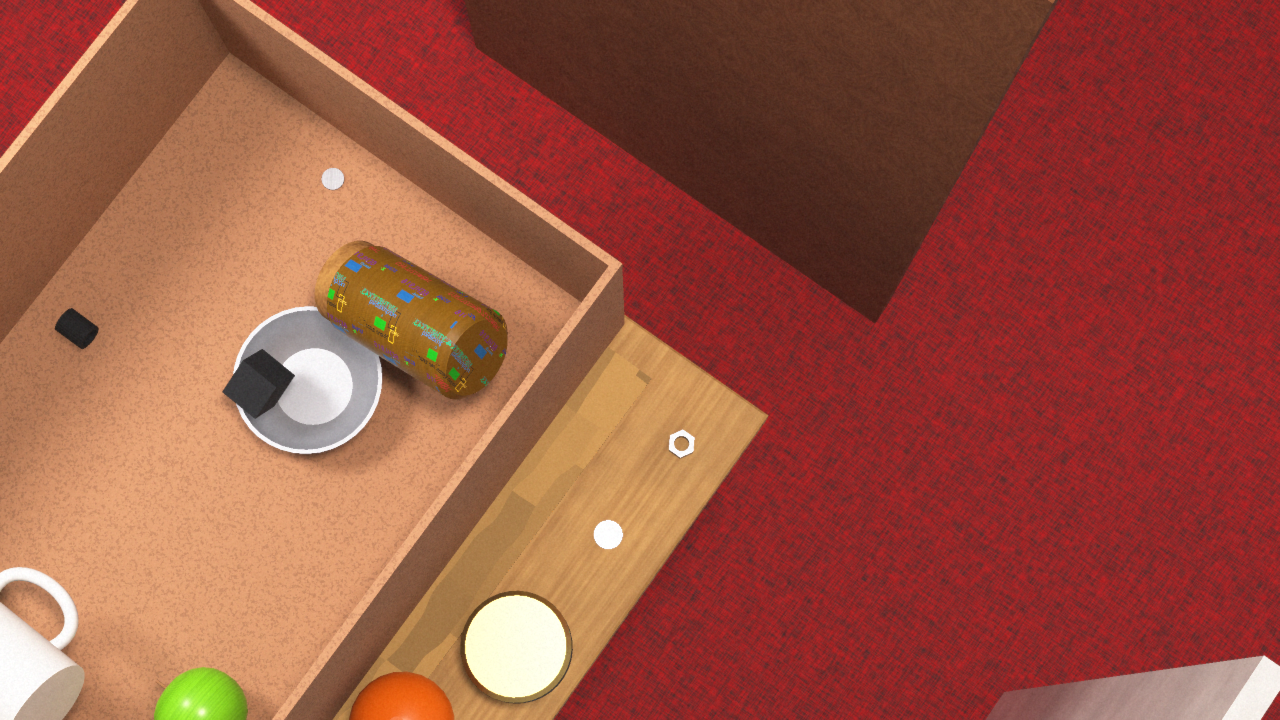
the can at (516, 647) aperture needed - 0.3 ft.
the coin at (332, 179) z-depth - 5.7 ft.
depth to the bowl at (318, 385) - 5.6 ft.
